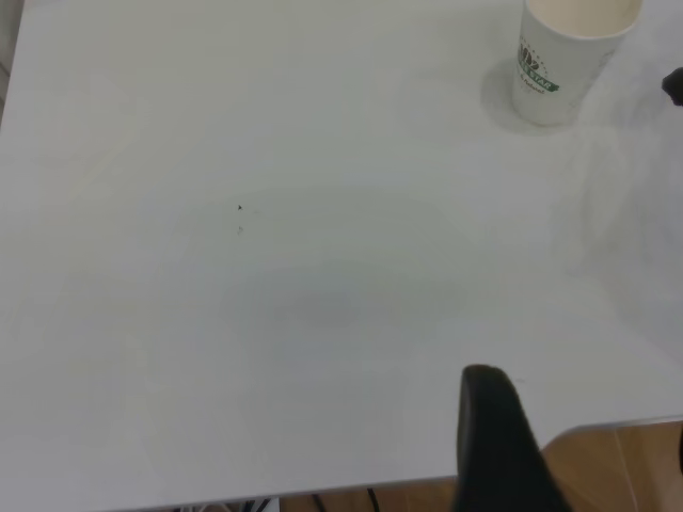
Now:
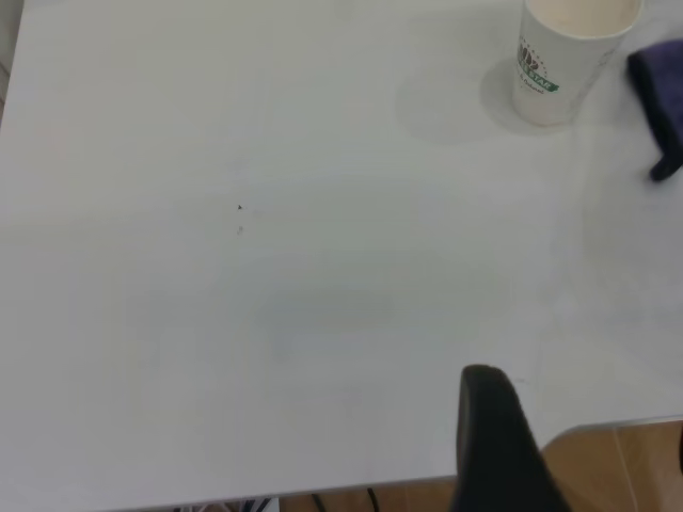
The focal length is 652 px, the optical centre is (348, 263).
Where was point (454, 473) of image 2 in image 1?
[455, 473]
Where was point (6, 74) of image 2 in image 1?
[7, 74]
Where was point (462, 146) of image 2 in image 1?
[462, 146]
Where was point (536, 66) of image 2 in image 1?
[536, 66]
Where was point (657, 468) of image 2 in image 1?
[657, 469]
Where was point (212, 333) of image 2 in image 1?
[212, 333]
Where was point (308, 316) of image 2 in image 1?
[309, 316]
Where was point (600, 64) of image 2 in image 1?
[600, 64]
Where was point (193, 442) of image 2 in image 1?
[193, 442]
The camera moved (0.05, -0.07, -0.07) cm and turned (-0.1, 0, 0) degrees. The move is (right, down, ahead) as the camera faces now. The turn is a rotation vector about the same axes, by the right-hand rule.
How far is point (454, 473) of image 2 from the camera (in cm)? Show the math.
In image 1: (455, 473)
Lens distortion: small
Corrected for the turn = (455, 473) rotated by (0.1, 0, 0) degrees = (455, 472)
Shift in x = 455 - 454 = 1 px, too small to triangulate
Depth ≈ 44.8 cm
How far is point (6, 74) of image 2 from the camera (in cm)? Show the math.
In image 1: (7, 74)
Lens distortion: small
Corrected for the turn = (7, 74) rotated by (0.1, 0, 0) degrees = (7, 73)
Shift in x = 7 - 6 = 1 px, too small to triangulate
Depth ≈ 64.5 cm
